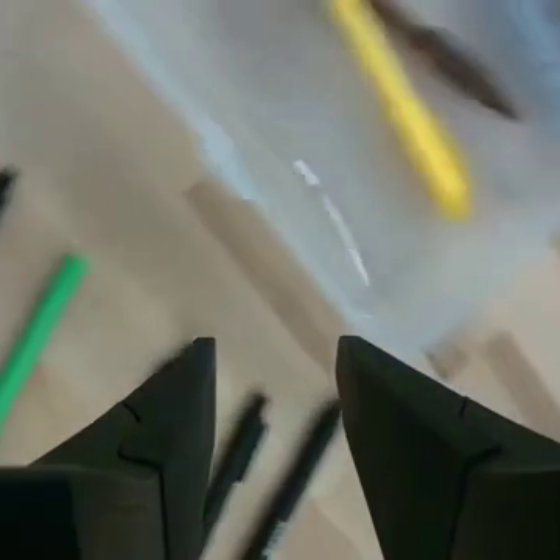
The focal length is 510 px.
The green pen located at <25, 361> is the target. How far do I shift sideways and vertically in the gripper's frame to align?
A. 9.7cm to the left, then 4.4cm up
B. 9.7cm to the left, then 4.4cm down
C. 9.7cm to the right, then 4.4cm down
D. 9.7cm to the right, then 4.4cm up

B. 9.7cm to the left, then 4.4cm down

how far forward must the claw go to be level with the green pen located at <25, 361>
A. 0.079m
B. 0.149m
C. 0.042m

A. 0.079m

